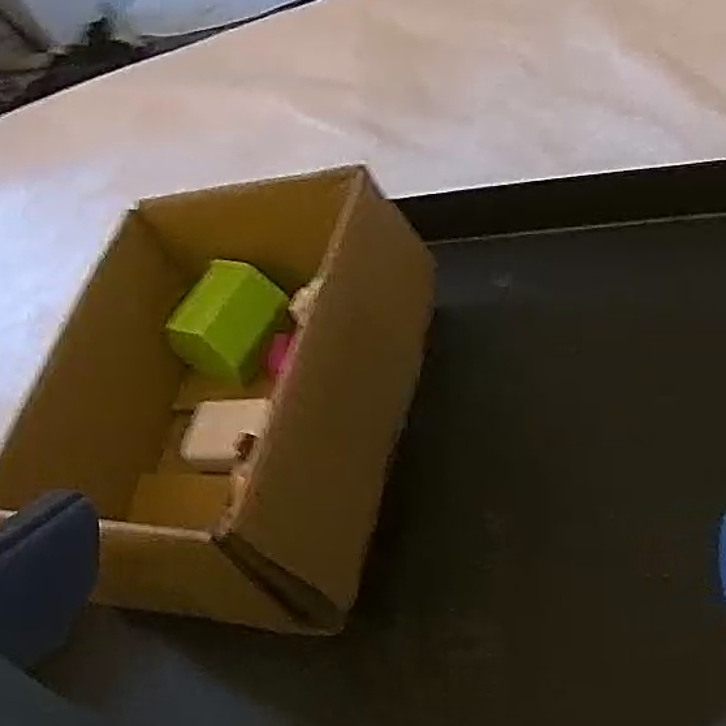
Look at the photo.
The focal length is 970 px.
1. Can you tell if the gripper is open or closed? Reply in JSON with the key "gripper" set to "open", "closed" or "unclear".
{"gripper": "open"}
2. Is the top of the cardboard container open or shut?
Open at the top
3. Could a parallel gripper set to 0.096 metres close around the green block at pixel x=227, y=318? Return a boolean.
true
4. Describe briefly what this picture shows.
A cardboard container holding a green block, a whitish block and a few other small items sits at the edge of a dark surface, with part of a dark blue gripper finger at the lower left.
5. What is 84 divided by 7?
84 divided by 7 is 12.
